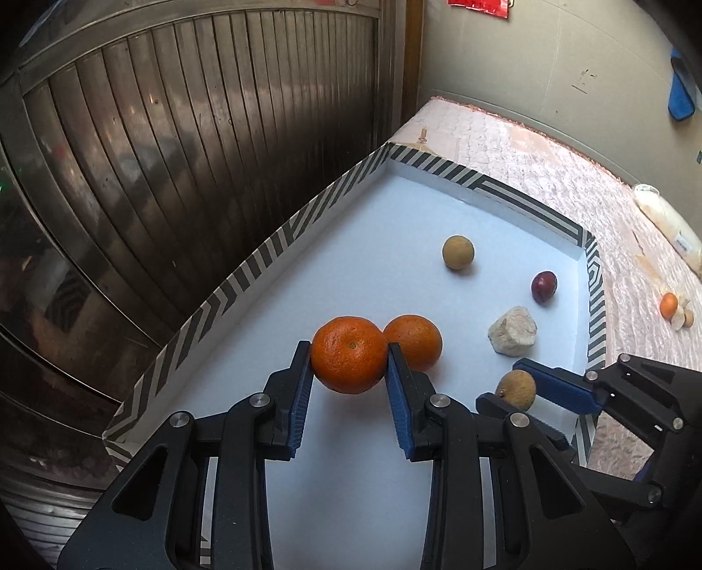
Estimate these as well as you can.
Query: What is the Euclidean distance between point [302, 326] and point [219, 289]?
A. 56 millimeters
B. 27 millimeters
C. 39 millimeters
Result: A. 56 millimeters
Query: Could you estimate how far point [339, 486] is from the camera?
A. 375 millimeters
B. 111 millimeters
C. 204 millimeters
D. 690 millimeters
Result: B. 111 millimeters
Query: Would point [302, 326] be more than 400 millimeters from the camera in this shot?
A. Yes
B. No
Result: B. No
